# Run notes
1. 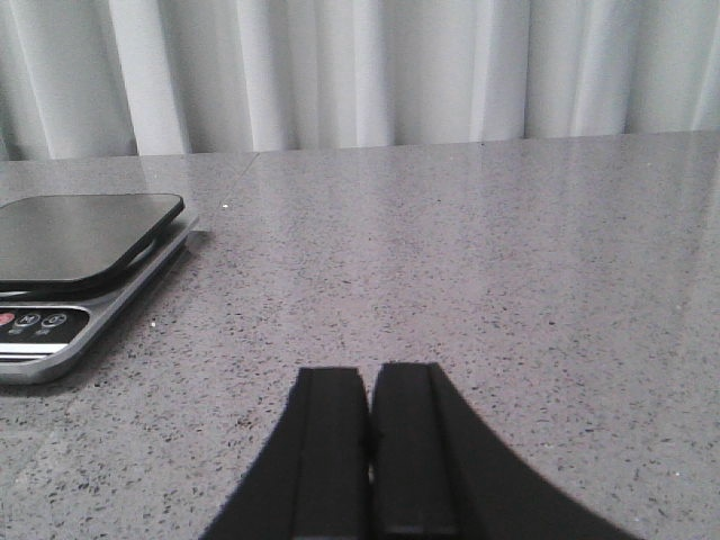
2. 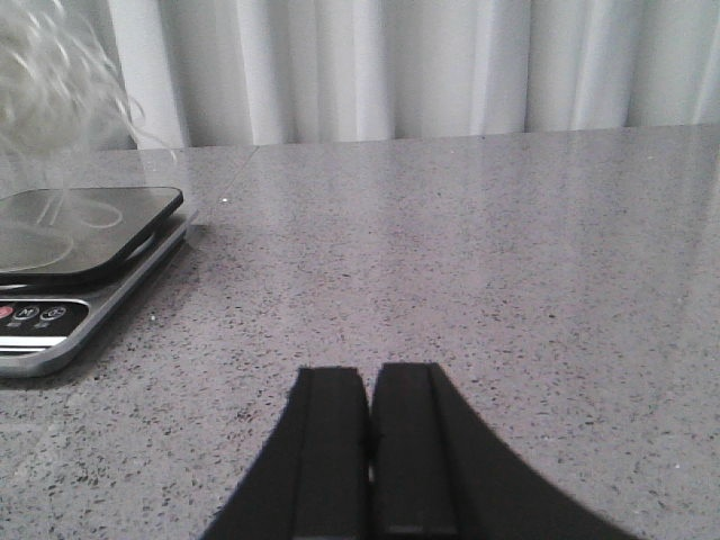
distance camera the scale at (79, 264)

Maybe 31.1cm.

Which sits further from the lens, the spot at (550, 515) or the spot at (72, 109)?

The spot at (72, 109) is the more distant one.

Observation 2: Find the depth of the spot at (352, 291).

About 34.6cm from the camera.

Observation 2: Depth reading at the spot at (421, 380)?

About 10.2cm from the camera.

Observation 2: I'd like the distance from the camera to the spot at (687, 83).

Looks like 67.6cm.

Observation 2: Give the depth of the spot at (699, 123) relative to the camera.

69.1cm, roughly.

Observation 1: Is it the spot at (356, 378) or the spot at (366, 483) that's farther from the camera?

The spot at (356, 378) lies farther out.

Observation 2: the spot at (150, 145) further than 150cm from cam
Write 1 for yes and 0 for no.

0

